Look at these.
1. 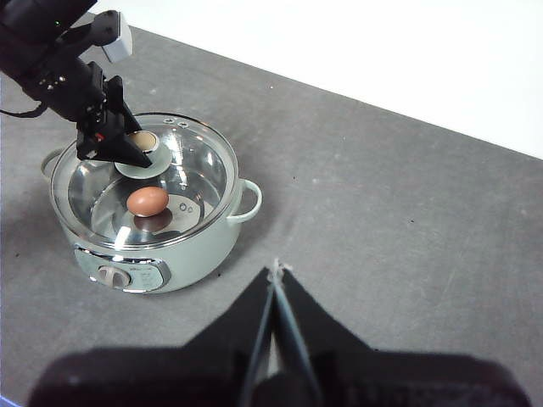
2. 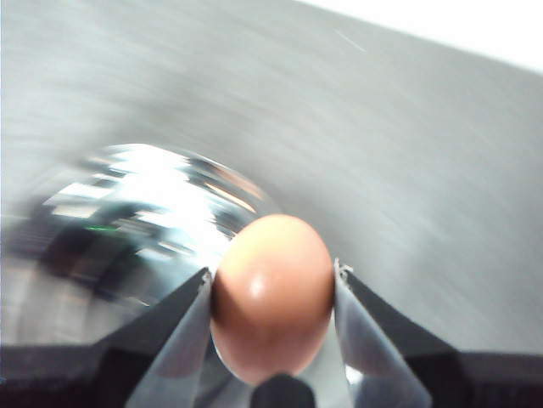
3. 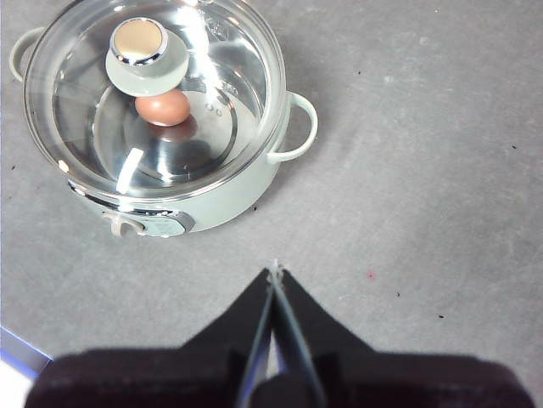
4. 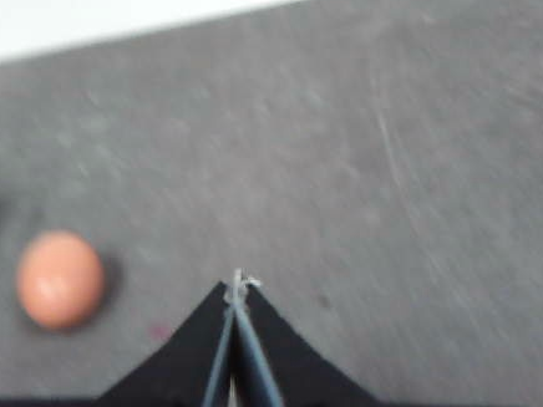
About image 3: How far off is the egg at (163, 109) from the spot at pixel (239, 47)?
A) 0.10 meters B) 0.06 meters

A)

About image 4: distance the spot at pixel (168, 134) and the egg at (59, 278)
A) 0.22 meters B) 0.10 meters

A)

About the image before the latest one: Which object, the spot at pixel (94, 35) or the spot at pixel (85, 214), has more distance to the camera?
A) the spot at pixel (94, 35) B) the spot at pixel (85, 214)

B)

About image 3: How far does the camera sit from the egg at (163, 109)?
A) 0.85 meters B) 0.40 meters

B)

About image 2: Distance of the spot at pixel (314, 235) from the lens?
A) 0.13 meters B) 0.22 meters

A)

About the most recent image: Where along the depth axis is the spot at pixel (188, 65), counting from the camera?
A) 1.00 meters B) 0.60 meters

B)

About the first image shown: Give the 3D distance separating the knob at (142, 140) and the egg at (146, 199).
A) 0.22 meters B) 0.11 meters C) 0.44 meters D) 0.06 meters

B)

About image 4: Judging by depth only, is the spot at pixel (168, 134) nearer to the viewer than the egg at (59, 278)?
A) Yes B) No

B)

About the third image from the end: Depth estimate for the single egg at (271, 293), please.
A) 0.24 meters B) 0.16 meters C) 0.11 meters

C)

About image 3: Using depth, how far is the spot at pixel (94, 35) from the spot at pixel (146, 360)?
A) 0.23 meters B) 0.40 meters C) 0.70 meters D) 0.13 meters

B)

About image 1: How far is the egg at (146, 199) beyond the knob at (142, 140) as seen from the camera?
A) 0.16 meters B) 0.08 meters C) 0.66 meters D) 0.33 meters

B)

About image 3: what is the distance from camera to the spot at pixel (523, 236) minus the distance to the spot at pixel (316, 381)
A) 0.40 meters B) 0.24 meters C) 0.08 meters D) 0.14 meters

A)

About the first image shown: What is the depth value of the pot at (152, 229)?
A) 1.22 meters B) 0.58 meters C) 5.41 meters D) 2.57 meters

B)

